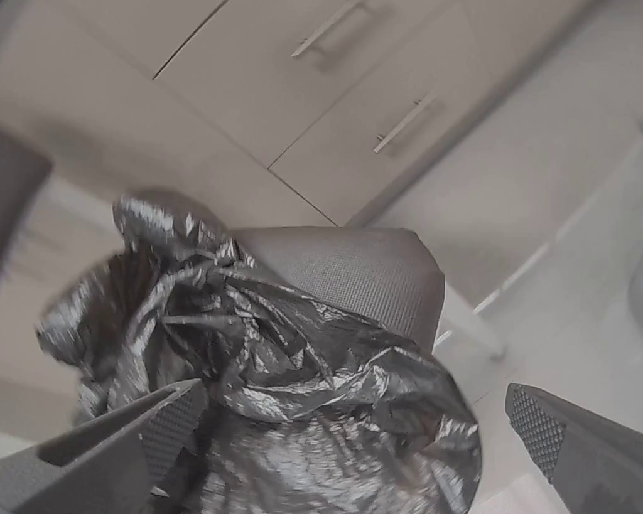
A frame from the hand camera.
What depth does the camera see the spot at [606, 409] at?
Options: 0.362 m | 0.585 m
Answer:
0.362 m
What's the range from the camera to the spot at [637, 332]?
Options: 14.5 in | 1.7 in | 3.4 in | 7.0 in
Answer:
14.5 in
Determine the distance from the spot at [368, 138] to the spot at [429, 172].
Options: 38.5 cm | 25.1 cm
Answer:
25.1 cm
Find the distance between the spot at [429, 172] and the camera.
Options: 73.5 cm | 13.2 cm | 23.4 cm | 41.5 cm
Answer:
73.5 cm
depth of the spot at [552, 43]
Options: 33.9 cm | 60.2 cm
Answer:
60.2 cm
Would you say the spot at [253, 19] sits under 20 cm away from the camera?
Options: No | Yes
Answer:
No
